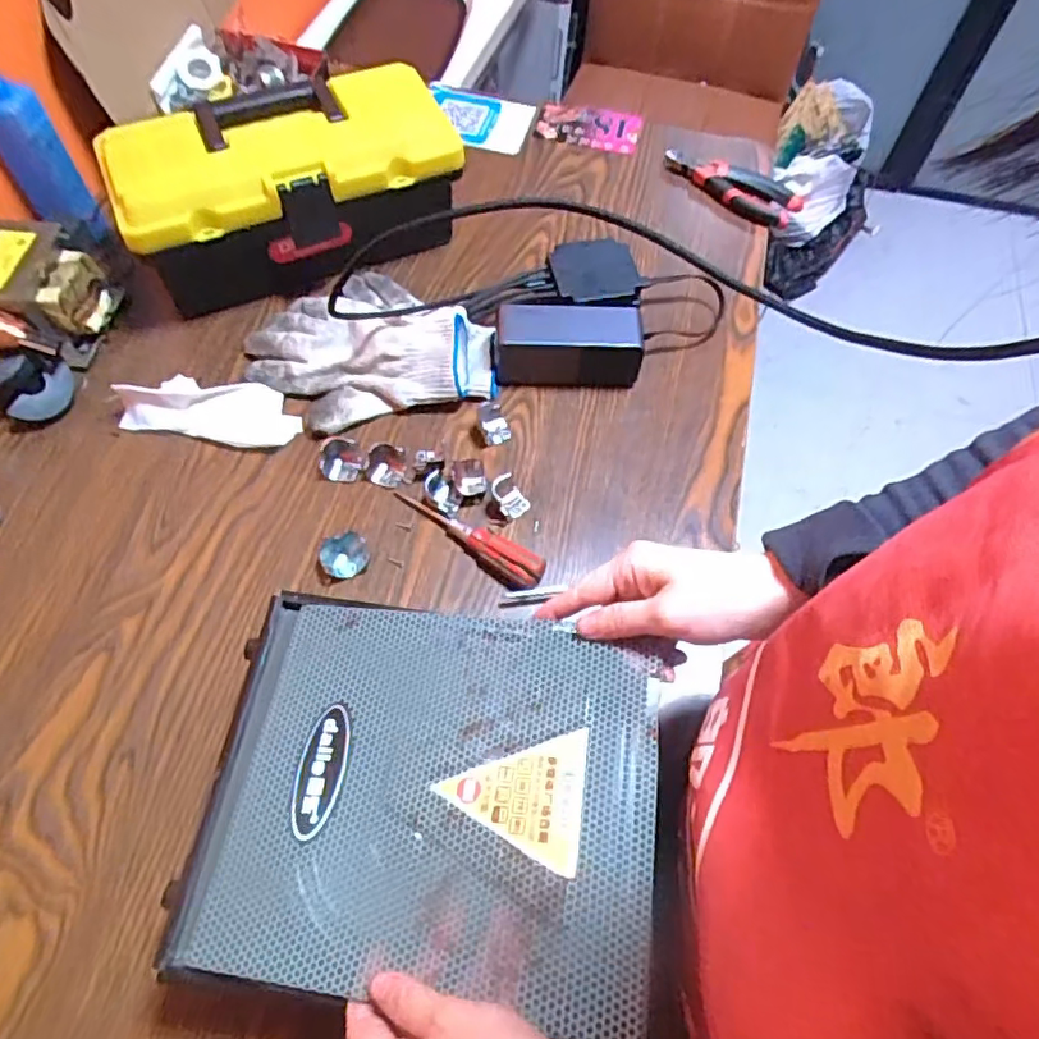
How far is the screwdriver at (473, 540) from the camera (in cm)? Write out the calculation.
Opposite edges: (395, 490), (533, 587)
Actual span across the line of sight ≈ 13.4 cm
Span in pixels = √((533 - 395)² + (587 - 490)²) = 169 px
Focal length ≈ 730 px
Distance from the camera = focal length · actual span / span in pixels = 730 · 13.4 / 169 = 57.9 cm
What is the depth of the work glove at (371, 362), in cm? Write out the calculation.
Opposite edges: (246, 381), (484, 327)
Actual span across the line of sight ≈ 22.3 cm
Span in pixels = √((484 - 246)² + (381 - 327)²) = 244 px
Distance from the camera = focal length · actual span / span in pixels = 730 · 22.3 / 244 = 66.7 cm
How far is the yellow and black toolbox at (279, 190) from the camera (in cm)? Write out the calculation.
Opposite edges: (119, 235), (462, 141)
Actual span across the line of sight ≈ 33.9 cm
Span in pixels = √((462 - 119)² + (235 - 141)²) = 356 px
Distance from the camera = focal length · actual span / span in pixels = 730 · 33.9 / 356 = 69.5 cm
